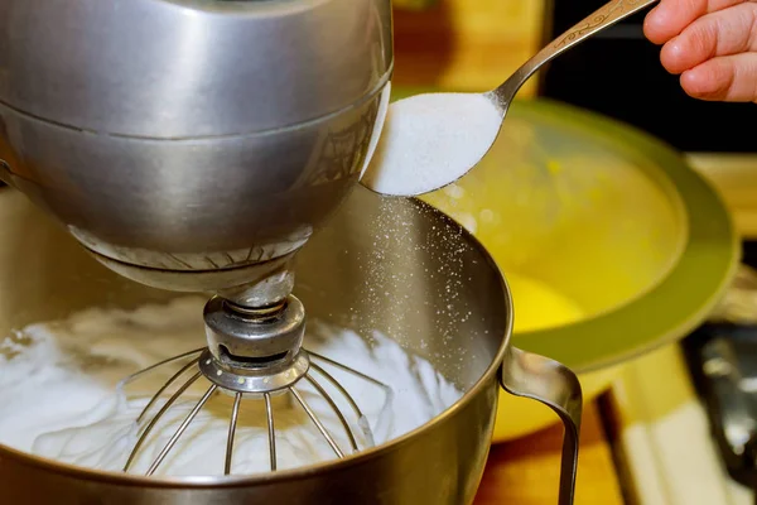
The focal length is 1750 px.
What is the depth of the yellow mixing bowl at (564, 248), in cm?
111.6
